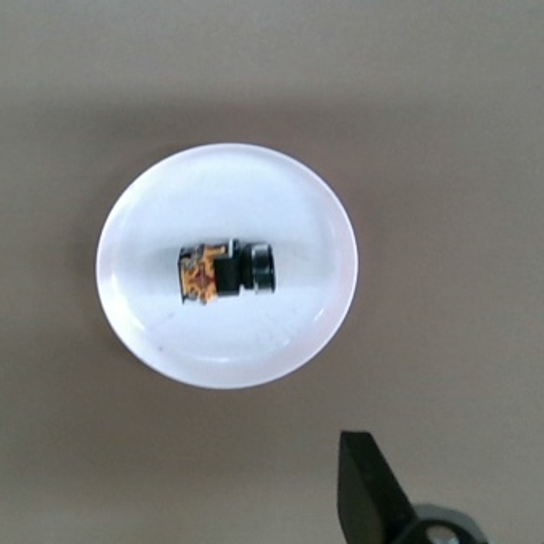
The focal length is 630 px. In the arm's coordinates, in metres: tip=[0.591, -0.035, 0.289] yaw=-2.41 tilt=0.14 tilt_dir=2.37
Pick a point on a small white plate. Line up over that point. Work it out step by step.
Small white plate: at (218, 191)
Spot straight below the gripper: (178, 198)
Error right in the picture ≈ 0.028 m
Error up in the picture ≈ 0.004 m
Picture right, in the arm's axes = (cos(yaw), sin(yaw)) = (cos(-2.41), sin(-2.41)) = (-0.744, -0.668)
Picture up, in the arm's axes = (-sin(yaw), cos(yaw)) = (0.668, -0.744)
Move = error right × picture right + error up × picture up = 0.028 × (-0.744, -0.668) + 0.004 × (0.668, -0.744) = (-0.018, -0.022) m
Target = tip + move = (0.591, -0.035) + (-0.018, -0.022) = (0.573, -0.057) m
Distance to move = √((-0.018)² + (-0.022)²) = 0.028 m
Already lined up (within 0.02 m)? 0.028 ≥ 0.02, so no
